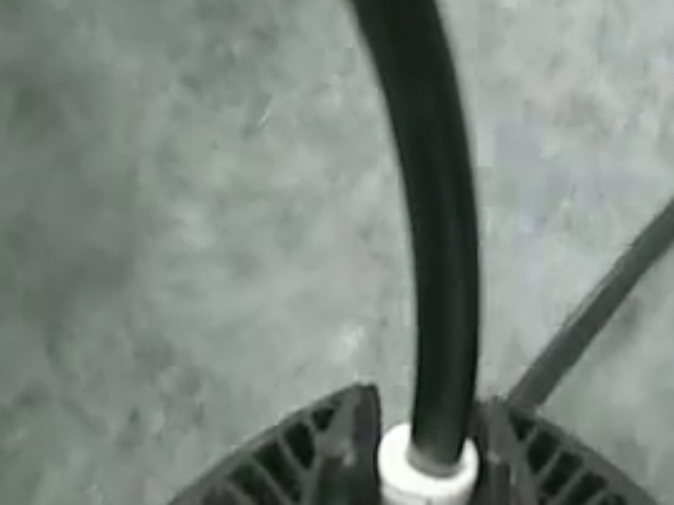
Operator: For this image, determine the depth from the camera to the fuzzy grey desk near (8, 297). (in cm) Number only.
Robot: 20
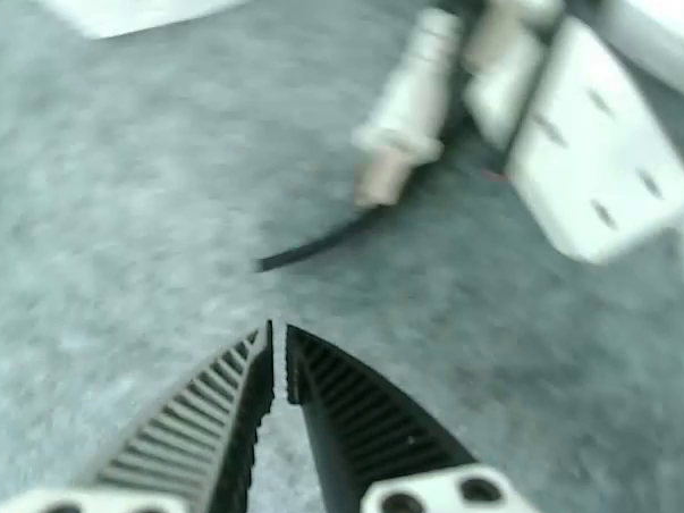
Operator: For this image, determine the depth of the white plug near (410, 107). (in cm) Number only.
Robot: 11
